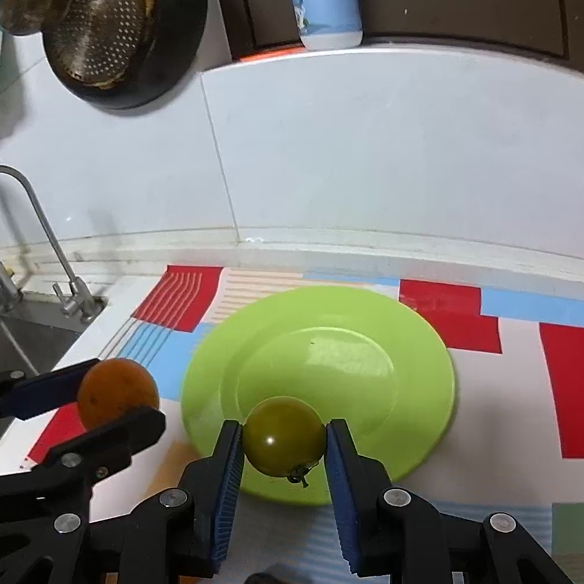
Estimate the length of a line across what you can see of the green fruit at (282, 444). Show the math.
Actual size ≈ 2.6 cm
Opposite edges: (274, 476), (294, 398)
Size in the image = √((294 − 274)² + (476 − 398)²) = 81 px
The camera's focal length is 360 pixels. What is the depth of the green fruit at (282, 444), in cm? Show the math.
Depth = focal length × actual size ÷ size in the image = 360 × 2.6 ÷ 81 = 11.6 cm
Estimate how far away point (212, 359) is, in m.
0.311
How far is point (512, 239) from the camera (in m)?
0.295
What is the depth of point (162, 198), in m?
0.402
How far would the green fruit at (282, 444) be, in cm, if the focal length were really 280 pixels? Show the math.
Depth = focal length × actual size ÷ size in the image = 280 × 2.6 ÷ 81 = 9.0 cm
